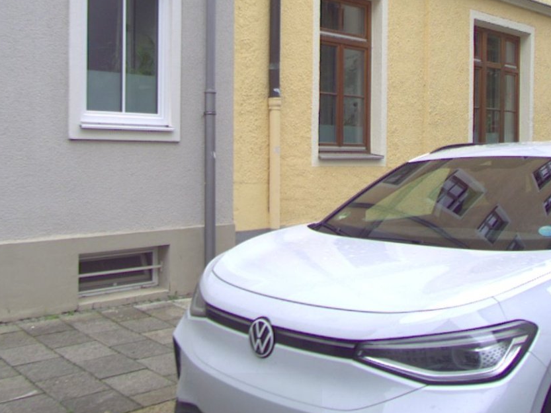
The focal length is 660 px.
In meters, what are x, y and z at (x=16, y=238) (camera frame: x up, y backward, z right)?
(-0.25, -5.27, -2.11)

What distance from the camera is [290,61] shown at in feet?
24.0

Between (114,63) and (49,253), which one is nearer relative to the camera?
(49,253)

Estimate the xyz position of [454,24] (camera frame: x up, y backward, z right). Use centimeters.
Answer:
(249, -932, 253)

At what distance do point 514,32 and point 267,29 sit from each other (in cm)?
559

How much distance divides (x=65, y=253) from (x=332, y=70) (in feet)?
14.8

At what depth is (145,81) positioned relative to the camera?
247 inches

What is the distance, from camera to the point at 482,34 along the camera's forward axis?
10203mm

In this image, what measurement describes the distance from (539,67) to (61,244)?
8.79 metres

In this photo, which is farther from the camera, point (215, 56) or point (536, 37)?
point (536, 37)

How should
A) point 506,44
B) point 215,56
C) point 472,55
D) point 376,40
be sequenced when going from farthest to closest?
1. point 506,44
2. point 472,55
3. point 376,40
4. point 215,56

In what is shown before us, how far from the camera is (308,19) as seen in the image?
7.43m

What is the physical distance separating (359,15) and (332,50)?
60cm

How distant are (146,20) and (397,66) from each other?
359 cm

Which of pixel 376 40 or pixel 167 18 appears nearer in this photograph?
pixel 167 18

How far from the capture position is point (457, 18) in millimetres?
9373

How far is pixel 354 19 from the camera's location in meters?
8.70

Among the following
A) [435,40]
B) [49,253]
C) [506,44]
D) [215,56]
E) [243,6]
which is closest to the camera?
[49,253]

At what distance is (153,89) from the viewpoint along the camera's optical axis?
20.7 feet

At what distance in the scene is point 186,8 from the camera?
20.5 feet

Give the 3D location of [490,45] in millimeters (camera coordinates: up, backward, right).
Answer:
(2670, -11382, 3704)

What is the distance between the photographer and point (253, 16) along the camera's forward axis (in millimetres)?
6911

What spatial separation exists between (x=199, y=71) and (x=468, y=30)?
494 centimetres
